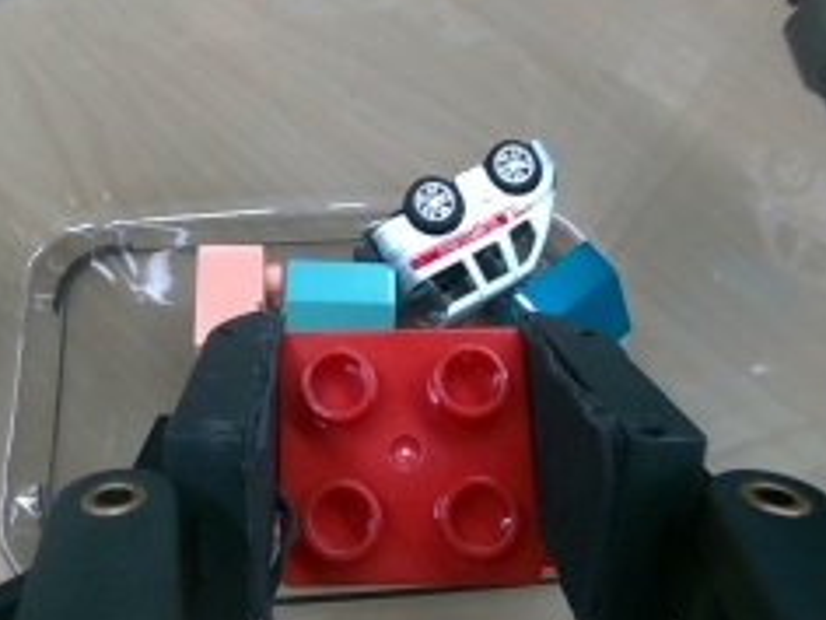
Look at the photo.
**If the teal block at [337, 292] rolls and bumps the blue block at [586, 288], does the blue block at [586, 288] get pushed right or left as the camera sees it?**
right

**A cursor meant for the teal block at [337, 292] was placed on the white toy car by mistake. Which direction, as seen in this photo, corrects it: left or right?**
left

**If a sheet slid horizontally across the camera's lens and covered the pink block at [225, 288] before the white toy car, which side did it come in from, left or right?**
left

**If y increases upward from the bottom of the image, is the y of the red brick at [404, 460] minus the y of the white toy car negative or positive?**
negative

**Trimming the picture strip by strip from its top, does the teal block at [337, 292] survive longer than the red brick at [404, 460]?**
no

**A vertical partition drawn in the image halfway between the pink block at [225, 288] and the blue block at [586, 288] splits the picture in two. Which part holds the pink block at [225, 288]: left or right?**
left

